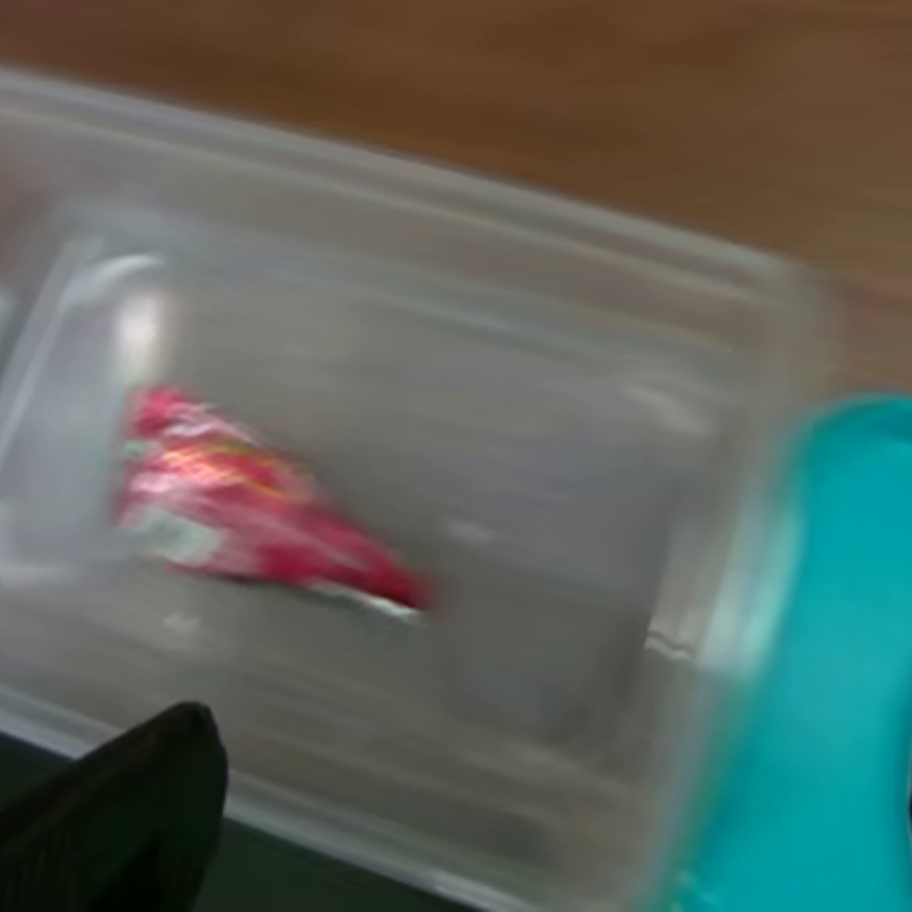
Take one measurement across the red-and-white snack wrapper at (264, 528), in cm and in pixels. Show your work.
Real size ≈ 4.7 cm
Opposite edges: (234, 576), (301, 472)
Size in the image = √((301 − 234)² + (576 − 472)²) = 124 px
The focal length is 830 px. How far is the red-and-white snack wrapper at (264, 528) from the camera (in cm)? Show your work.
Distance from the camera = focal length × real size ÷ size in the image = 830 × 4.7 ÷ 124 = 31.5 cm
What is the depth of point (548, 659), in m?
0.309
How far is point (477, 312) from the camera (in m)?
0.340
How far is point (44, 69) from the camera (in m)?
0.394
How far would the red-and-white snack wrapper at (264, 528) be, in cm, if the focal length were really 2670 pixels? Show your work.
Distance from the camera = focal length × real size ÷ size in the image = 2670 × 4.7 ÷ 124 = 101.2 cm
